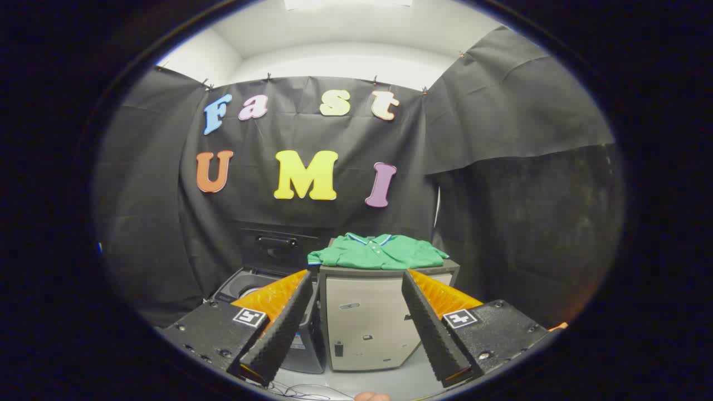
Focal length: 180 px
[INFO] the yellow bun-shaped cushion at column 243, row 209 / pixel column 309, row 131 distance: no yellow bun-shaped cushion visible
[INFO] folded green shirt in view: yes
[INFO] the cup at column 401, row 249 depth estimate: no cup visible
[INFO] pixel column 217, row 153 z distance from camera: 84.7 centimetres
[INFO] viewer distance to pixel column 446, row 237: 94.8 centimetres
